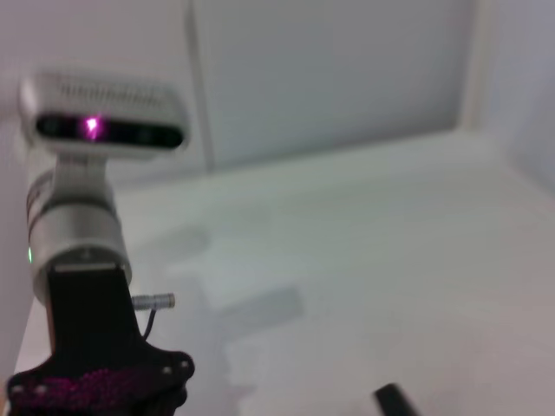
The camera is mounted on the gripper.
how far away is the spot at [371, 32] from the camera in this shot
Answer in centimeters.
Answer: approx. 68.7 centimeters
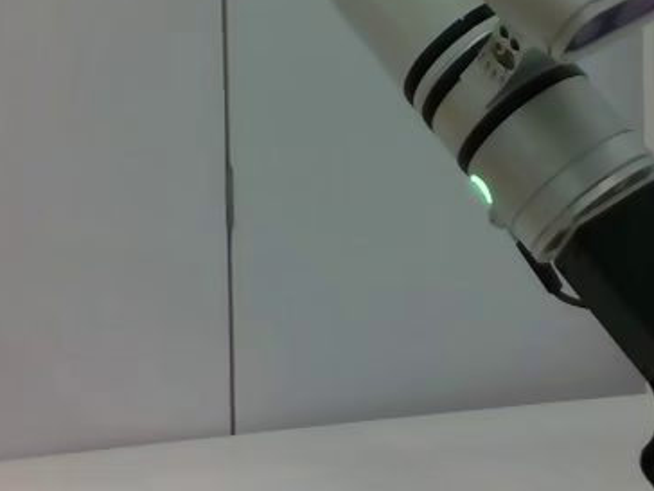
how far away is the spot at [218, 108] from the camera in this shot
Answer in centimeters.
Answer: approx. 79.9 centimeters
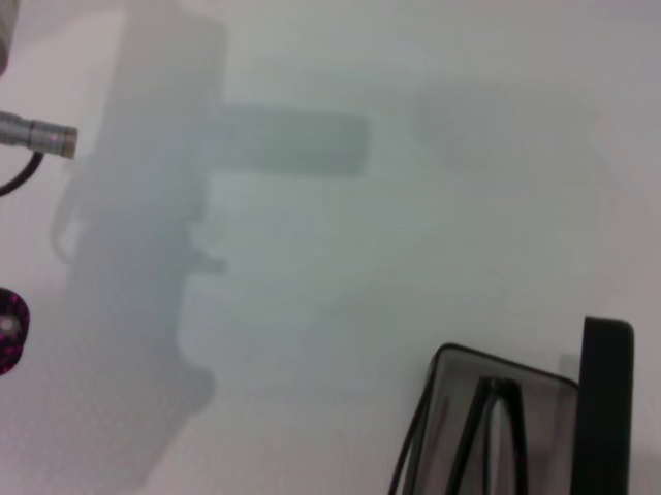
how far away is the spot at [75, 113] from the camera in this shot
Answer in centimeters.
Answer: approx. 34.9 centimeters
